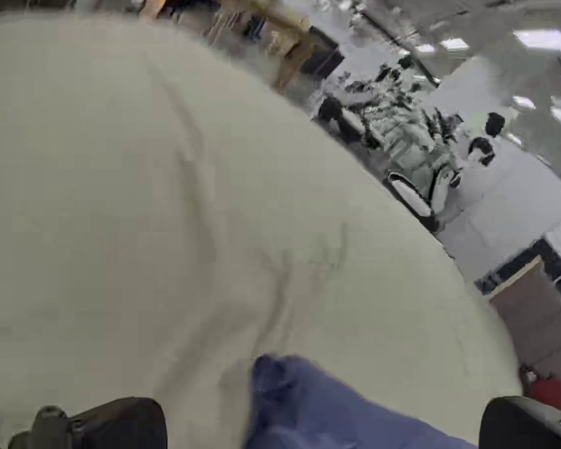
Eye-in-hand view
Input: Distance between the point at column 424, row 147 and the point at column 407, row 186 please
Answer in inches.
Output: The estimated distance from the point at column 407, row 186 to the point at column 424, row 147 is 56 in.
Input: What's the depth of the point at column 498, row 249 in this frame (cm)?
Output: The estimated depth of the point at column 498, row 249 from the camera is 233 cm.
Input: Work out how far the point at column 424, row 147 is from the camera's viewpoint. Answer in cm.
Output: From the lens, the point at column 424, row 147 is about 344 cm away.
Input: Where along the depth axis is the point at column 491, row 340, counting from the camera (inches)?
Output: Looking through the camera, the point at column 491, row 340 is about 28 in away.
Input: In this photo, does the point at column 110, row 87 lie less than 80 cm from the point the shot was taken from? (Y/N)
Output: Y
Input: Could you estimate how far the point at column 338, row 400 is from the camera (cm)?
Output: The camera sees the point at column 338, row 400 at a depth of 20 cm.
